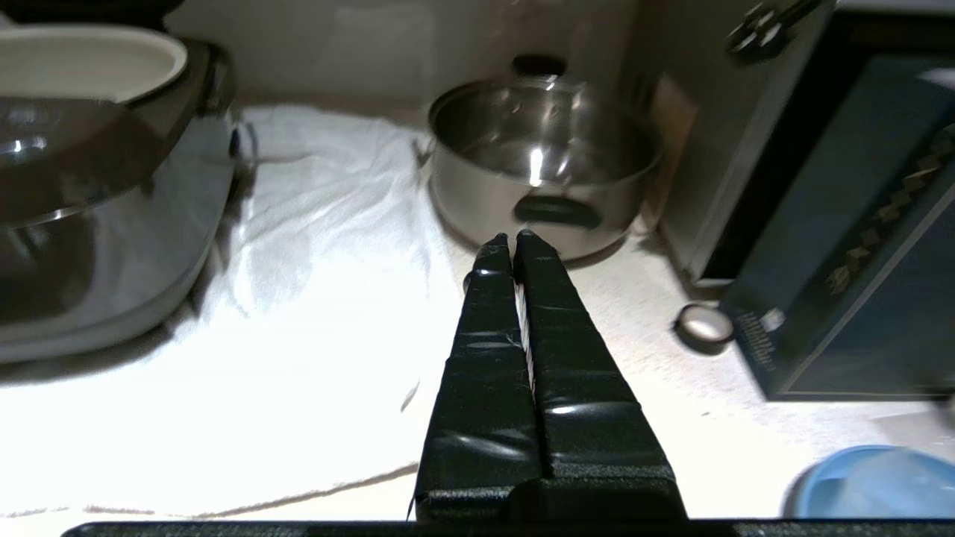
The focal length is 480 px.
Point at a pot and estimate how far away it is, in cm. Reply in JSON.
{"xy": [545, 157], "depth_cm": 61.7}
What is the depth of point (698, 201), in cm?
47.4
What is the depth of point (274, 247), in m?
0.50
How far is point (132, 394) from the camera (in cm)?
36.2
